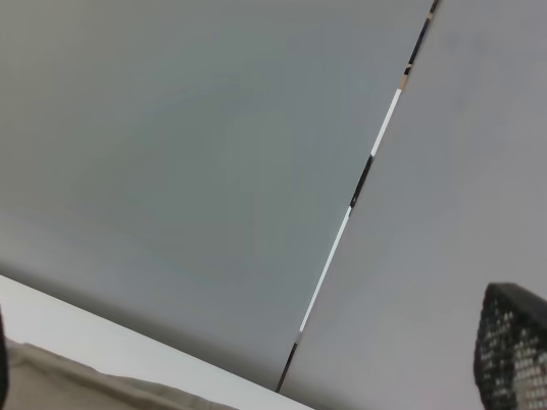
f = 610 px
[INFO] EE vertical move in image to aim at the jeans near (48, 379): down
[INFO] lateral gap from the gripper to the jeans near (48, 379) (mm; positive means right): -130
[INFO] the jeans near (48, 379) forward distance from tips along the gripper's pointing direction (mm): 272
